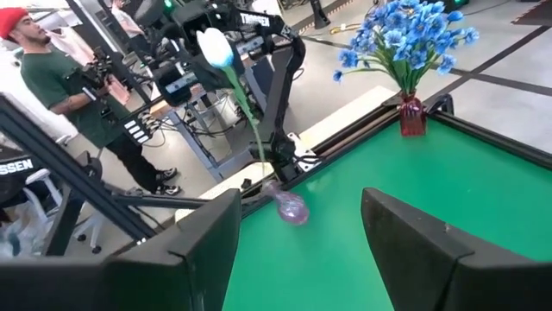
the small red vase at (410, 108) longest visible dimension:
102 millimeters
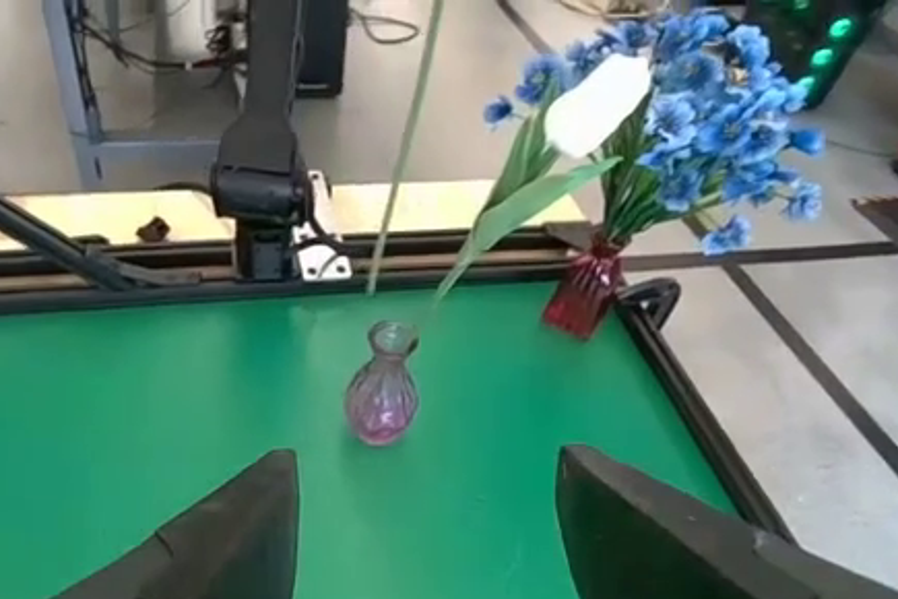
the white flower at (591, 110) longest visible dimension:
70 millimeters
